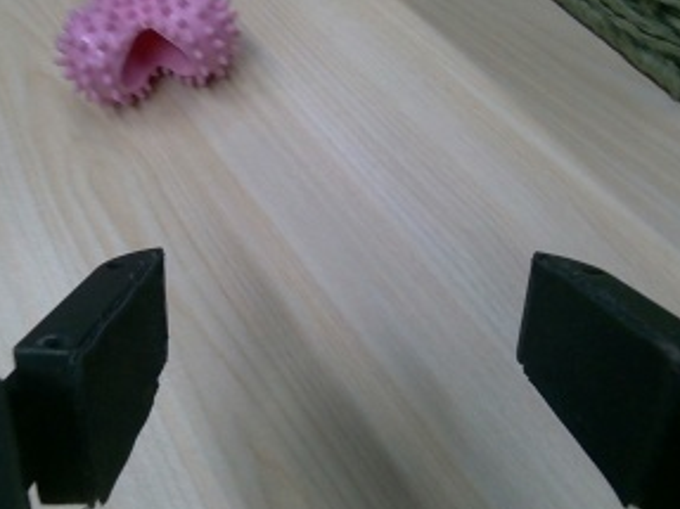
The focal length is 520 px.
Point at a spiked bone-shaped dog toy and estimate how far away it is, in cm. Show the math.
Location: (152, 29)
Opposite edges: (65, 30), (235, 30)
Apparent span = 235 − 65 = 170 px
Actual span ≈ 5.3 cm
Depth = focal length × actual span / apparent span = 520 × 5.3 / 170 = 16.2 cm
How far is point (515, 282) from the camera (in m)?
0.145
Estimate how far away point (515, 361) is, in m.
0.137
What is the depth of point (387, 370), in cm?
13.8
